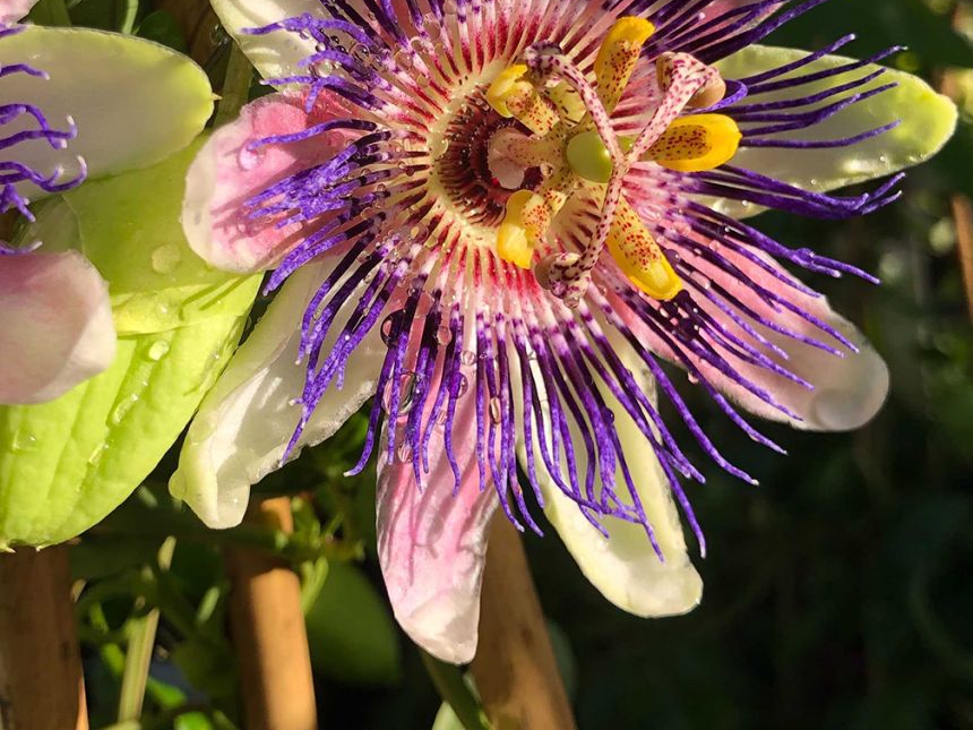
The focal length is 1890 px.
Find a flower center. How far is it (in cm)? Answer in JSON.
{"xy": [596, 154], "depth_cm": 19.6}
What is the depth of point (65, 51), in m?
0.162
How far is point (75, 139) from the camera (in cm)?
16.4
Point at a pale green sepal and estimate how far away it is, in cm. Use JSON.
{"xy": [626, 539], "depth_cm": 20.8}
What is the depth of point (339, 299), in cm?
18.0
